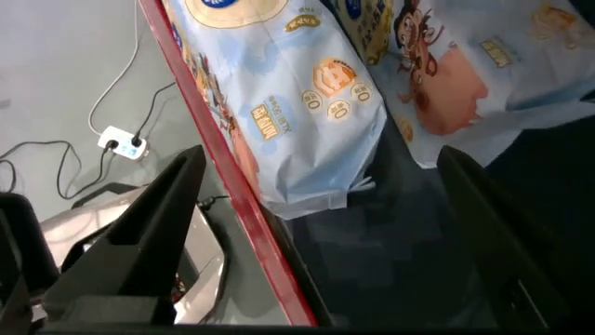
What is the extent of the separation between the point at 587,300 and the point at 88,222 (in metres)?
1.075

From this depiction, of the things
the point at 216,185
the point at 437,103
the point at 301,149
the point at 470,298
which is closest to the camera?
the point at 301,149

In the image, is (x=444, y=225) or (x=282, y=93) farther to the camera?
(x=444, y=225)

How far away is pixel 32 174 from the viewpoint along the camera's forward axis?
1170 millimetres

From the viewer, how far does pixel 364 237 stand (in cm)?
23.0

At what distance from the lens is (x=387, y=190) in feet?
0.783

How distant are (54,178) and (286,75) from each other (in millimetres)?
1375

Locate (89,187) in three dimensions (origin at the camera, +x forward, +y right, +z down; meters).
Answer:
(1.143, -0.779, 0.082)

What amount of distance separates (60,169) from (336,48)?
1378mm

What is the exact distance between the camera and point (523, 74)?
5.69 inches

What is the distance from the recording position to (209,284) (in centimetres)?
88.0

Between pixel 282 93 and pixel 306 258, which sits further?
pixel 306 258

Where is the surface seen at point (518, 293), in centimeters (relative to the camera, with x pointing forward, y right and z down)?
(7.4, 5.5, 3.1)

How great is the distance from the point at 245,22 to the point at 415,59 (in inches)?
4.01

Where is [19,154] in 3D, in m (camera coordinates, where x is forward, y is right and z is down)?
(1.195, -1.091, -0.047)

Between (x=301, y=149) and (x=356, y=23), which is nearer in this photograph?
(x=301, y=149)

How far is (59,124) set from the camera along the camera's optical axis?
1.217 metres

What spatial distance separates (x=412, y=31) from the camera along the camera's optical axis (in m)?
0.177

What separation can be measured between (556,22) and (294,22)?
0.439ft

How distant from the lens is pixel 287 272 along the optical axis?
22.3 centimetres

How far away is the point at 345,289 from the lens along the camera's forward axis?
0.220 m

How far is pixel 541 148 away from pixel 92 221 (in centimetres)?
104.5

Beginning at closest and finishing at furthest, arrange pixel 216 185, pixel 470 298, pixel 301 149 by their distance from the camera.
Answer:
pixel 301 149
pixel 470 298
pixel 216 185
